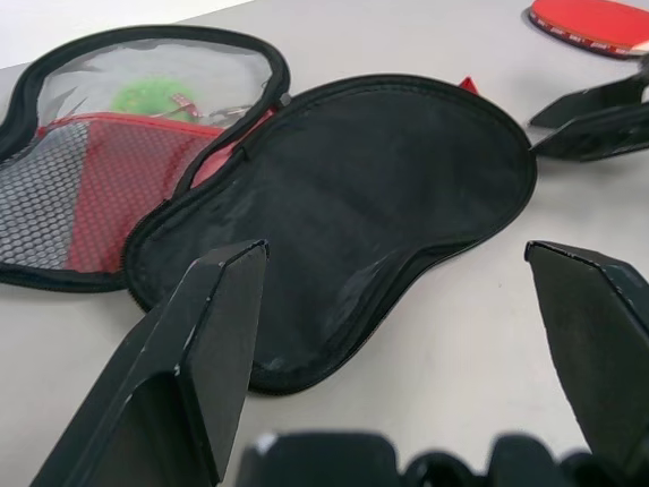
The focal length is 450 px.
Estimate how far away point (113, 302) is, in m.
0.192
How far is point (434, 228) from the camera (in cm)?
24.7
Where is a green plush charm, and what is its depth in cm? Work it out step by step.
Position in the image: (160, 96)
Opposite edges: (119, 92), (192, 101)
Apparent size = √((192 − 119)² + (101 − 92)²) = 74 px
Physical size ≈ 5.3 cm
Distance from the camera = focal length × physical size ÷ apparent size = 450 × 5.3 ÷ 74 = 32.2 cm
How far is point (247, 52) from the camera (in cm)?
37.2
